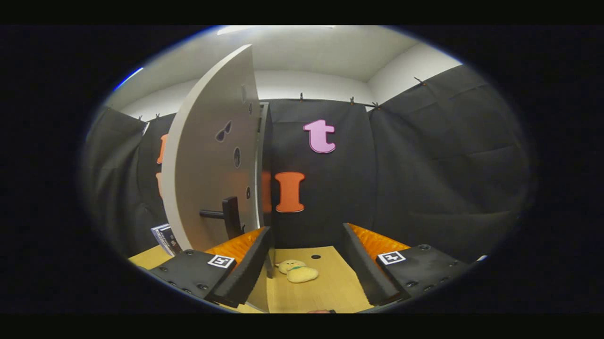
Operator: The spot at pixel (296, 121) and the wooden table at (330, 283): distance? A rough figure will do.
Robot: 1.16 m
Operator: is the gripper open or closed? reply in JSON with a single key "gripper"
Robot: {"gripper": "open"}
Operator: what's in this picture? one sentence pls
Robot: A fisheye view from a gripper shows a pale door with a dark handle, a soft-looking yellow object on a wooden surface, and black curtains with colourful letter shapes on them.
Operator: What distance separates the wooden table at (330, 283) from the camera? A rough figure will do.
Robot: 0.57 m
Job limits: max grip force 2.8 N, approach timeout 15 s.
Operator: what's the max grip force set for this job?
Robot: The max grip force is 2.8 N.
